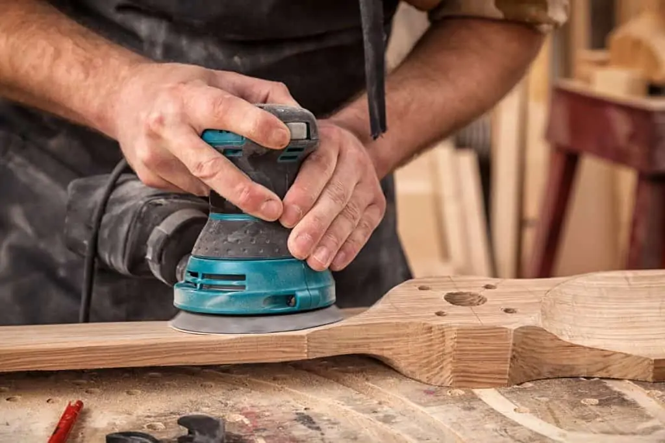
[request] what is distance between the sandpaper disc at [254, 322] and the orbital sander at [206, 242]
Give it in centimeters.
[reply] Around 7 cm.
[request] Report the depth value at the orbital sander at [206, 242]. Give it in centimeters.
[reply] Looks like 109 cm.
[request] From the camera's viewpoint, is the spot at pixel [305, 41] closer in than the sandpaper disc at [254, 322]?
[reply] No.
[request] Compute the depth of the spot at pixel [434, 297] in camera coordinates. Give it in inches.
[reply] I'd say 44 in.
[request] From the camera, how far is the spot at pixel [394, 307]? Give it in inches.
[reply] About 43 in.
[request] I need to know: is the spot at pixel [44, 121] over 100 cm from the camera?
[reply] Yes.
